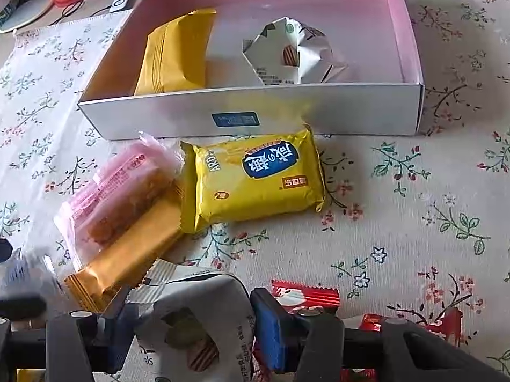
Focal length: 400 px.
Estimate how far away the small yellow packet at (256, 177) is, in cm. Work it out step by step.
Physical span ≈ 8.6 cm
Edges: (182, 188), (321, 169)
Span in pixels = √((321 - 182)² + (188 - 169)²) = 140 px
Depth = focal length × physical span / span in pixels = 400 × 8.6 / 140 = 24.6 cm
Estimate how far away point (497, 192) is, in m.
0.20
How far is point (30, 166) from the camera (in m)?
0.35
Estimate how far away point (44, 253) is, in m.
0.29
